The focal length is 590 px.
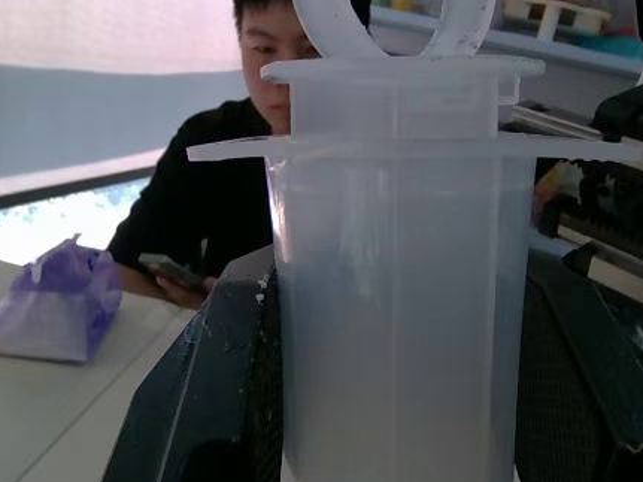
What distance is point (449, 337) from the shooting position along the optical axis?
0.251ft

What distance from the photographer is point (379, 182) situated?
0.236ft

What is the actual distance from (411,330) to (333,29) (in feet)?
0.134

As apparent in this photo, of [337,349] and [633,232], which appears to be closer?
[337,349]

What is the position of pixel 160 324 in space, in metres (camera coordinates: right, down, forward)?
(-0.173, 0.090, 0.638)

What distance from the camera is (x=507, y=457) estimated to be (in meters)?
0.084

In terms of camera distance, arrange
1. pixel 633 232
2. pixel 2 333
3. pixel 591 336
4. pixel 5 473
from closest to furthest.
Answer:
pixel 591 336
pixel 633 232
pixel 5 473
pixel 2 333

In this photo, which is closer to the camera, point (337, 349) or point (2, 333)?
point (337, 349)

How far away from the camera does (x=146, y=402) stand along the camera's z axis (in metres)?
0.066

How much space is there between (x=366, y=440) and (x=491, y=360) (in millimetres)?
21

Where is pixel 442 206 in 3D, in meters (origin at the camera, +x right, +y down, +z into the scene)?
(0.015, -0.004, 0.072)

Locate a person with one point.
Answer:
(211, 197)

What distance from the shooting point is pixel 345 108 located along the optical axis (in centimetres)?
7.5

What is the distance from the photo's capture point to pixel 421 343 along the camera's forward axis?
0.077 metres

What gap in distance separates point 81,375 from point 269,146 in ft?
1.665

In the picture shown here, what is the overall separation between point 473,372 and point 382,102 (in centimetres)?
3.7

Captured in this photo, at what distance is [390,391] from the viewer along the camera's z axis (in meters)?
0.079

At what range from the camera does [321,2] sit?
0.076 metres
